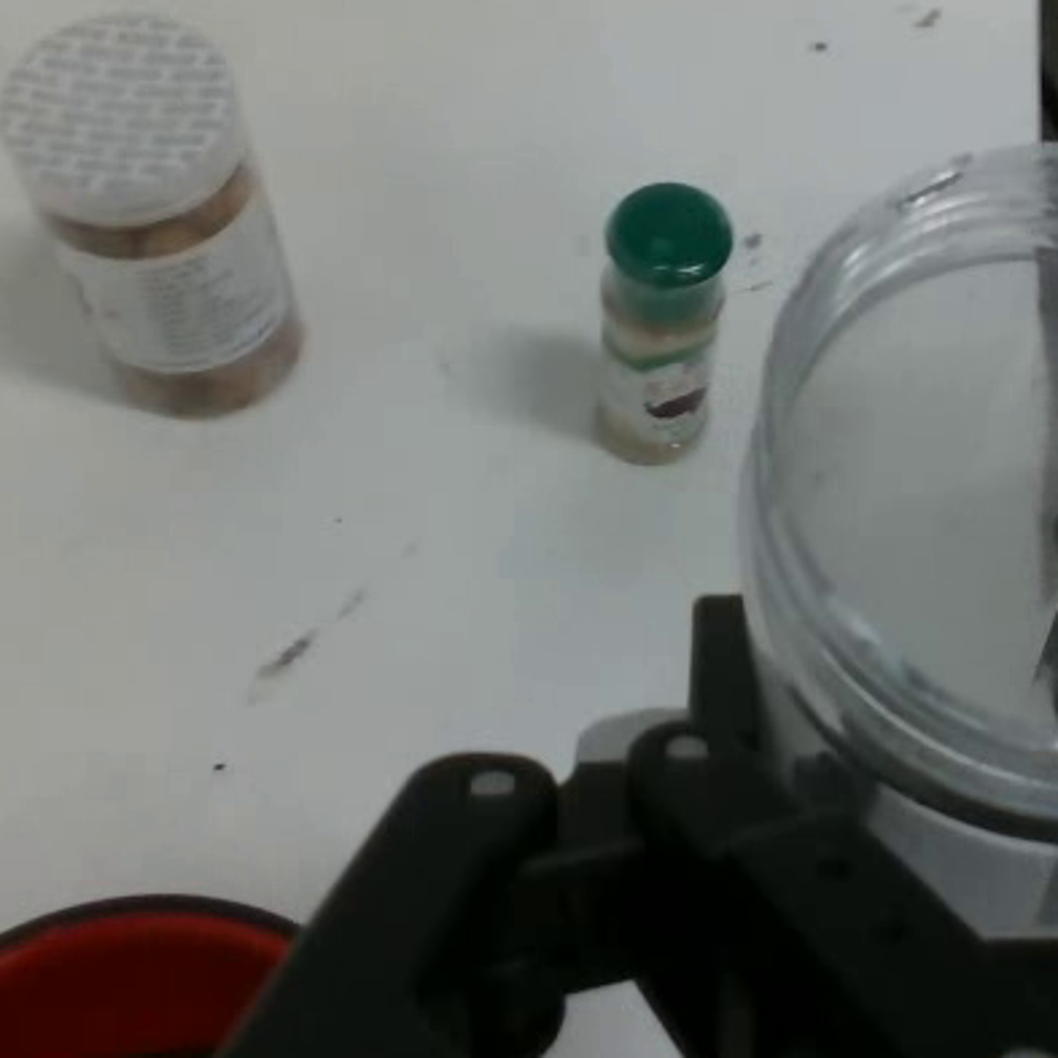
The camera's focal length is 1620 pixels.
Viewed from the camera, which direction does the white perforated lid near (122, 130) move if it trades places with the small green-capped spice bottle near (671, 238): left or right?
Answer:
right
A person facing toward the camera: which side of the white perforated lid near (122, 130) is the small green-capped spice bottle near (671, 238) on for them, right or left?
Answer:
left
